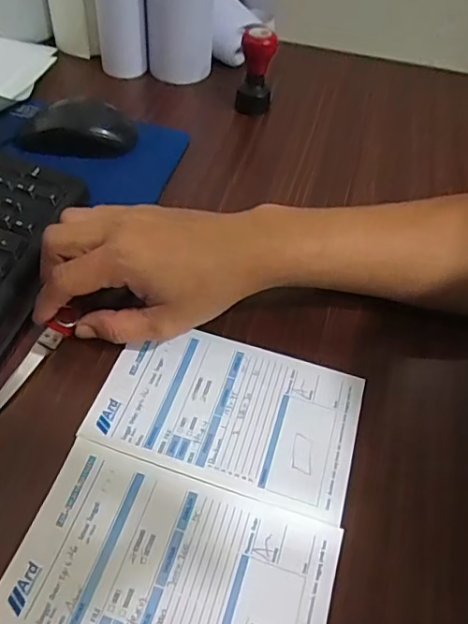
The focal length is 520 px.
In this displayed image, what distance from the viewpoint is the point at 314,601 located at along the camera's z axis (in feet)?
0.88

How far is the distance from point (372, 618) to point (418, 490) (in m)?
0.11

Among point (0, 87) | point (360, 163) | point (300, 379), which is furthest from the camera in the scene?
point (360, 163)

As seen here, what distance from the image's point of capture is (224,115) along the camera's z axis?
60.6cm

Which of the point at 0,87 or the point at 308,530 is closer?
the point at 308,530

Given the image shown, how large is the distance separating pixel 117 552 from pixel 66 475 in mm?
54

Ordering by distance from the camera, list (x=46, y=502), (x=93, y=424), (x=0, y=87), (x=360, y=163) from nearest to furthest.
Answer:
1. (x=46, y=502)
2. (x=93, y=424)
3. (x=0, y=87)
4. (x=360, y=163)

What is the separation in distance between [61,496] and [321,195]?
67.6 centimetres

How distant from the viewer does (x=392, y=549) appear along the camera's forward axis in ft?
1.46

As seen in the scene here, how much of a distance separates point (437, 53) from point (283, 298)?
0.93 m

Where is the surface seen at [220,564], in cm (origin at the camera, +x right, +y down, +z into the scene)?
(-0.7, 13.6, 27.4)

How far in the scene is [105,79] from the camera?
0.60 meters

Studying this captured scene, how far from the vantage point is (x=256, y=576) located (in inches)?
10.71

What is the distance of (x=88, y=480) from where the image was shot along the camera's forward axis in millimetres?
296

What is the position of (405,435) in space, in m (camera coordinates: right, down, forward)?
(0.142, 0.104, 0.439)

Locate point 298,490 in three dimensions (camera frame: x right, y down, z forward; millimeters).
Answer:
(37, 105, 304)

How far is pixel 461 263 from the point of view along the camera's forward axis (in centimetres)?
36.3

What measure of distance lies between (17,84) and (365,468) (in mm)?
564

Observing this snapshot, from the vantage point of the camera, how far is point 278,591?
0.879ft

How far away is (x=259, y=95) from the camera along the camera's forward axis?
0.56 metres

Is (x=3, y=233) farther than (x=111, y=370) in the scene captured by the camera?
Yes

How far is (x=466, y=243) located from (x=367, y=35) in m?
0.87

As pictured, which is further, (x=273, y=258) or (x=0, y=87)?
(x=0, y=87)
